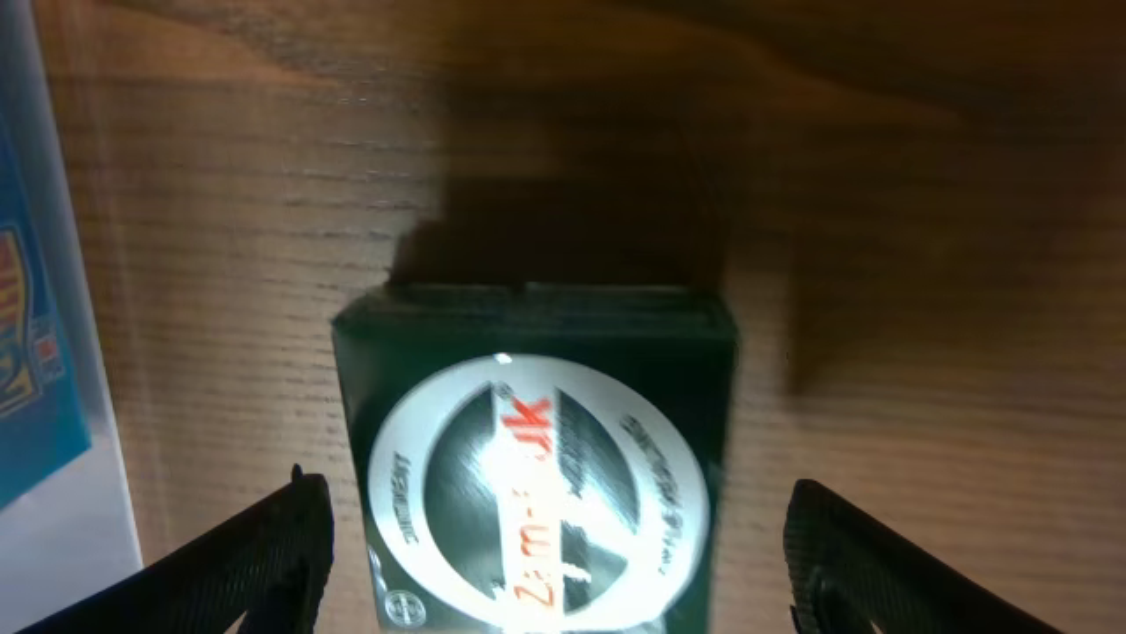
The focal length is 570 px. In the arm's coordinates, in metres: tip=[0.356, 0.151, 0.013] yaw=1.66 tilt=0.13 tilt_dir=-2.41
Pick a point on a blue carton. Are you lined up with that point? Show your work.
Blue carton: pixel (44, 439)
Going straight down, the gripper lands at: (556, 524)
Offset right in the picture ≈ -0.100 m
Offset up in the picture ≈ 0.005 m
Picture right, in the arm's axes = (cos(yaw), sin(yaw)) = (cos(1.66), sin(1.66)) = (-0.089, 0.996)
Picture up, in the arm's axes = (-sin(yaw), cos(yaw)) = (-0.996, -0.089)
Move = offset right · picture right + offset up · picture up = -0.100 · (-0.089, 0.996) + 0.005 · (-0.996, -0.089) = (0.004, -0.100) m
Target = tip + move = (0.356, 0.151) + (0.004, -0.100) = (0.360, 0.051) m
Length of the move = √(0.004² + (-0.100)²) = 0.100 m
Lined up (within 0.02 m)? 0.100 ≥ 0.02, so no
